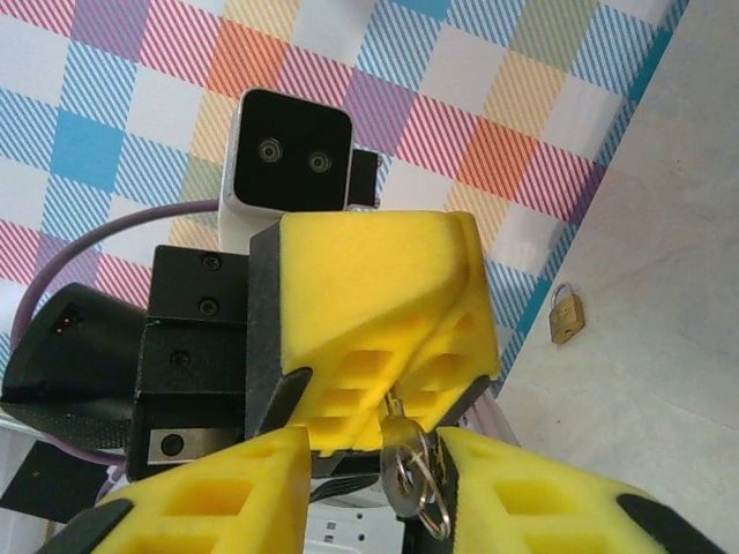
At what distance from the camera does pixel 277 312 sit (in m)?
0.09

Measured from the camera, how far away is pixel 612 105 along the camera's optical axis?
1.955 feet

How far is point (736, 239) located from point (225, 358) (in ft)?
1.30

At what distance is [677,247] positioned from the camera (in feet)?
1.32

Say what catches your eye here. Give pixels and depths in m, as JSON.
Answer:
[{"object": "key", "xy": [403, 457], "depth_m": 0.088}]

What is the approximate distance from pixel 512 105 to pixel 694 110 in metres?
0.21

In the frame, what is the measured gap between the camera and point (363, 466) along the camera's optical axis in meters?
0.14

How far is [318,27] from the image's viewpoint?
0.57 m

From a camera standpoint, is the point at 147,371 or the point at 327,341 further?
the point at 147,371

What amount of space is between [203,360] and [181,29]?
57.7cm

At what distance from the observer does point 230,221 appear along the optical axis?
16.5 centimetres

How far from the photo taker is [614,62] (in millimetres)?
582

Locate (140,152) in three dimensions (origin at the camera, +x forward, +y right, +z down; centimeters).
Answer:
(60.4, -30.0, -16.9)

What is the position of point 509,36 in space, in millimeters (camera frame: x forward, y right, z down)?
(573, 185, -309)

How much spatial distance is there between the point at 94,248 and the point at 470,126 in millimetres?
548

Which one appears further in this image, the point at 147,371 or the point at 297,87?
the point at 297,87

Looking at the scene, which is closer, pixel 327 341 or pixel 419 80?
pixel 327 341

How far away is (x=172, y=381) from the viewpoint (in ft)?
0.41
